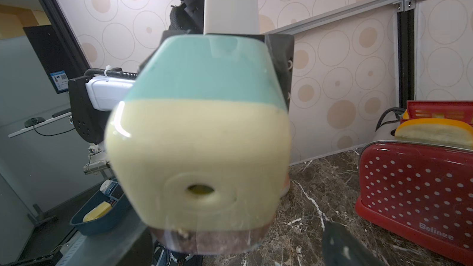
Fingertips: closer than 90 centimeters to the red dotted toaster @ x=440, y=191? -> Yes.
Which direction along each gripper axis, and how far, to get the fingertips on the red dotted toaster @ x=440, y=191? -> Right: 31.8 centimeters, down: 14.7 centimeters, forward: 17.8 centimeters.
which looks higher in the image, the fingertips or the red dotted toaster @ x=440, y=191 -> The red dotted toaster @ x=440, y=191.
